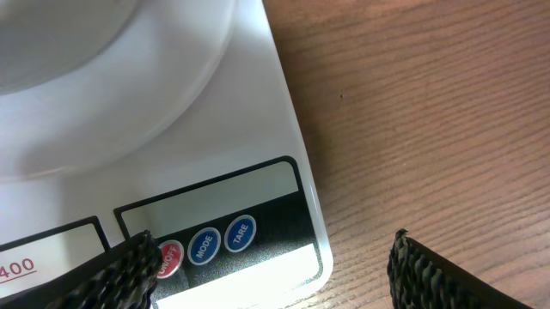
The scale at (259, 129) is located 0.05 m from the end effector's fingertips.
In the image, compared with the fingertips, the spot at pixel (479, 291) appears lower.
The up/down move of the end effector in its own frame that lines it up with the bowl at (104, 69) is 0.06 m up.
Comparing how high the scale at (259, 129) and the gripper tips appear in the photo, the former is higher.
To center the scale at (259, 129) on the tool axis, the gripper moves 0.01 m to the left and 0.03 m up.
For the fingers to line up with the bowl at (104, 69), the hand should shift 0.05 m to the left.
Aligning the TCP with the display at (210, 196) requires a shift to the left.
